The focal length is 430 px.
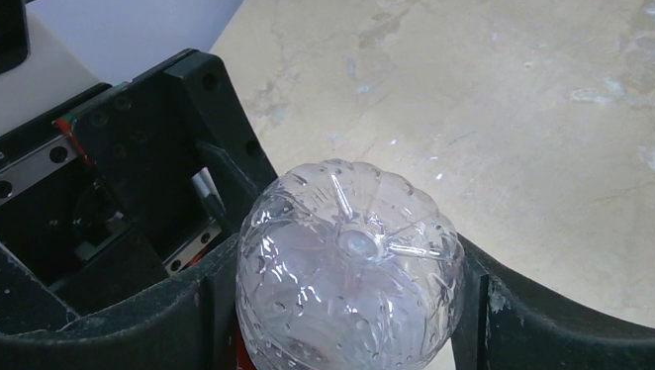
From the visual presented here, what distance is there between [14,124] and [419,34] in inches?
17.12

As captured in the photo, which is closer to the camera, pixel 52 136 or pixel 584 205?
pixel 52 136

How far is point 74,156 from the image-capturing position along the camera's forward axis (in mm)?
159

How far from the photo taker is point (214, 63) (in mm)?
172

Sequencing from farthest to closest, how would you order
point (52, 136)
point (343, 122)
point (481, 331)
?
1. point (343, 122)
2. point (52, 136)
3. point (481, 331)

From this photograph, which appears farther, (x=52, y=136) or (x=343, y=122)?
(x=343, y=122)

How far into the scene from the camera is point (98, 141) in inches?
6.17

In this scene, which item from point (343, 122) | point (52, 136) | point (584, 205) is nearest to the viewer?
point (52, 136)

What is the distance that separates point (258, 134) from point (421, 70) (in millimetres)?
253

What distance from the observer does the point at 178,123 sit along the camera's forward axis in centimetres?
17.9

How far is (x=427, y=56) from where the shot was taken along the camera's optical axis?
479mm

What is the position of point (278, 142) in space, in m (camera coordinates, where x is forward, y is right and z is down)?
(0.589, -0.065, -0.057)

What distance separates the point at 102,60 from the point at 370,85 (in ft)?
1.454

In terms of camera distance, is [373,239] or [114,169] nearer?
[373,239]

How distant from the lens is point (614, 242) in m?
0.331

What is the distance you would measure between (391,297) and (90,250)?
12.8 cm

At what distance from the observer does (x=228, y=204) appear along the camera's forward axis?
0.190m

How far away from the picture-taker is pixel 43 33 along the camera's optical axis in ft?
0.474

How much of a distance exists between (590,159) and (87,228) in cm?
37.3

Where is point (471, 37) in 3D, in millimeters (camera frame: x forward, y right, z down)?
(453, 155, -159)

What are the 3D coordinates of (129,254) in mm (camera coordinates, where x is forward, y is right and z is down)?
(180, -82, 29)

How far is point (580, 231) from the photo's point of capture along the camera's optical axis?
34.8 centimetres

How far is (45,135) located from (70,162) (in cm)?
1.3
